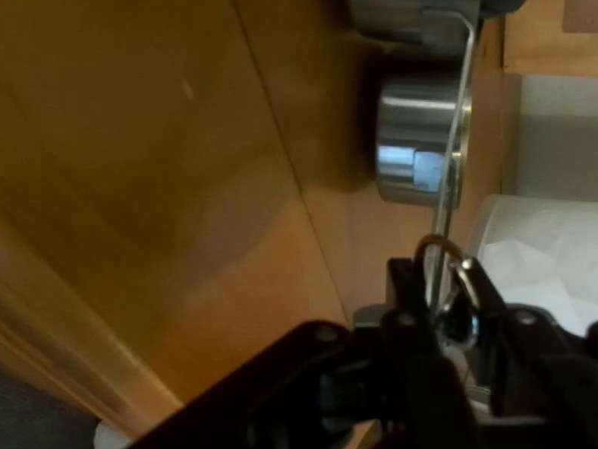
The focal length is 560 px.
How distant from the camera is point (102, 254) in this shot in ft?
0.413

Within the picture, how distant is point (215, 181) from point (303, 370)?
0.068 meters

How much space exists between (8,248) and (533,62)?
451 millimetres

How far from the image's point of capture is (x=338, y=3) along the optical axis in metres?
0.195

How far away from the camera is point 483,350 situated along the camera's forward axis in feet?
0.432

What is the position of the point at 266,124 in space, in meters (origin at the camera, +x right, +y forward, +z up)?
(-0.010, 0.171, 0.030)

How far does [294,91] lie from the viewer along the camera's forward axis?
0.181 metres

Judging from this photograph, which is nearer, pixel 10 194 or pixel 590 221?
pixel 10 194

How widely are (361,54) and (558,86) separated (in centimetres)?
46.6

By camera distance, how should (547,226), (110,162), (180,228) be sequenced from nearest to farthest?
(110,162)
(180,228)
(547,226)

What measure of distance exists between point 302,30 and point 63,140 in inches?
3.65

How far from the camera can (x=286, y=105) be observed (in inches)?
7.04

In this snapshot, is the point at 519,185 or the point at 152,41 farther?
the point at 519,185

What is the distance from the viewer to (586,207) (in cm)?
48.8

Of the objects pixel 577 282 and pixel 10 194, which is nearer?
pixel 10 194

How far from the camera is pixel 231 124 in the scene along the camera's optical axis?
0.155 meters

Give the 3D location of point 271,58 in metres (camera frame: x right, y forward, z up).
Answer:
(-0.008, 0.166, 0.050)

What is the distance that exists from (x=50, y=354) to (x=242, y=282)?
0.199 feet

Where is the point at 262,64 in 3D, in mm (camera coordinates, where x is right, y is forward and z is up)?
(-11, 163, 46)

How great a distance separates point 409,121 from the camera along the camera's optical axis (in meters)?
0.205

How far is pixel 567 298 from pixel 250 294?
35.0 centimetres

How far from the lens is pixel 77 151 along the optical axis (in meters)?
0.115

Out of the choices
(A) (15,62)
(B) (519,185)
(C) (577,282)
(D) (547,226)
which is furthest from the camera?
(B) (519,185)
